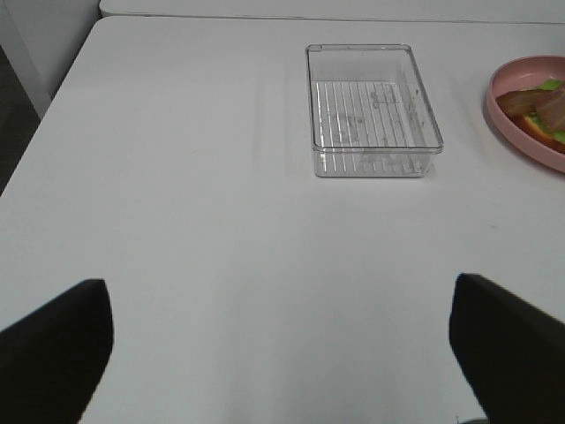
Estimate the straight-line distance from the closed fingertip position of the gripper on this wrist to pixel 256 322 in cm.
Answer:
25.9

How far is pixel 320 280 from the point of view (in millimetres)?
394

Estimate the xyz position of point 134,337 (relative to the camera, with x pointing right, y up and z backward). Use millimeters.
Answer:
(-119, -118, -358)

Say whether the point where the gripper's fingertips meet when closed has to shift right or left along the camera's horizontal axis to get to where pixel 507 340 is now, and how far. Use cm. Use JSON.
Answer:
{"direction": "right", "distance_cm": 4.9}

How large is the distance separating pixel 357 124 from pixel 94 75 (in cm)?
35.5

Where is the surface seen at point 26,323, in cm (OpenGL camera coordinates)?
(-5.3, -2.7, -9.1)

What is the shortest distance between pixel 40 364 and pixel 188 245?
0.333 meters

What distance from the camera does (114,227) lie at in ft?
1.409

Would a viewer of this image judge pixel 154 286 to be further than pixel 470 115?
No

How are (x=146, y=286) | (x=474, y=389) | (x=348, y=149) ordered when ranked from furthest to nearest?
(x=348, y=149)
(x=146, y=286)
(x=474, y=389)

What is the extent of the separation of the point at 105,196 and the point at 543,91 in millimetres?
518

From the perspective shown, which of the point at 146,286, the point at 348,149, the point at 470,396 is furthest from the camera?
the point at 348,149

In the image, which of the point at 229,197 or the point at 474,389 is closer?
the point at 474,389

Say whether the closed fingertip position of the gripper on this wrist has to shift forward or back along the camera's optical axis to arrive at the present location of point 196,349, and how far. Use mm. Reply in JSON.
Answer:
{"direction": "forward", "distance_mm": 231}

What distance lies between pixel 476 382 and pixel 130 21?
709 millimetres

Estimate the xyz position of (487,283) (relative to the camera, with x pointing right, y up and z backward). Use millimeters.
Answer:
(52, -23, -111)

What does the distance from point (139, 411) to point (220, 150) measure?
10.93 inches

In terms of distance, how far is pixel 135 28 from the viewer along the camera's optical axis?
670 mm

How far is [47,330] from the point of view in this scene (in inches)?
3.54

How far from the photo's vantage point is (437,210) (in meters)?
0.451

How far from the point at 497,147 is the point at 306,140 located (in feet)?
0.731

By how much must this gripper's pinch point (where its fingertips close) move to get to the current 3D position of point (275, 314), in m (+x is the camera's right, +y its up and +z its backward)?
(-0.004, -0.072, -0.252)

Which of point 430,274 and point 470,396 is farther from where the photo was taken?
point 430,274

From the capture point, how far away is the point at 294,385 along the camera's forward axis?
33.4 centimetres

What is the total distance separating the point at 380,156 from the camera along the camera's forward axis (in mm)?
456

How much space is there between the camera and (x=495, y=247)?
0.421m

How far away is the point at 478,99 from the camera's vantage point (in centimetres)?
57.0
